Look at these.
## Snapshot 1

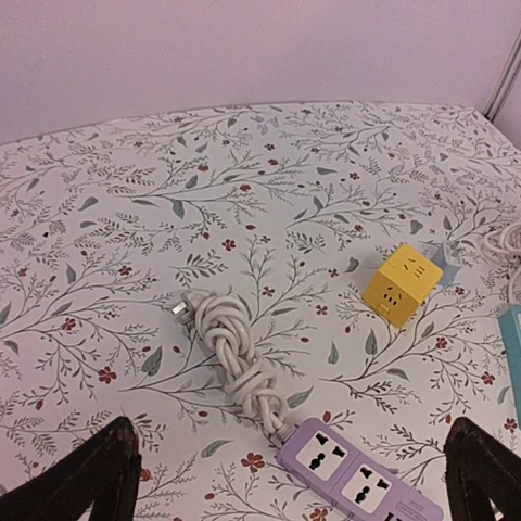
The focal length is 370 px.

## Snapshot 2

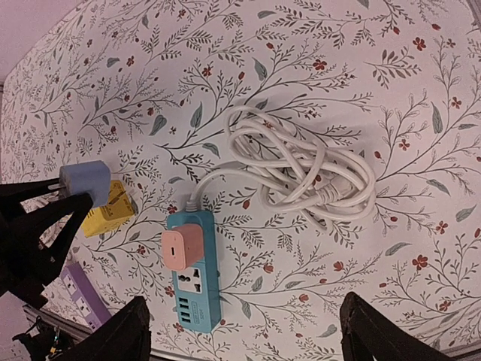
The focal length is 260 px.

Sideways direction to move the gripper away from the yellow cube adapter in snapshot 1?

Left.

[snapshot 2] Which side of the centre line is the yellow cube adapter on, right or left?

Left.

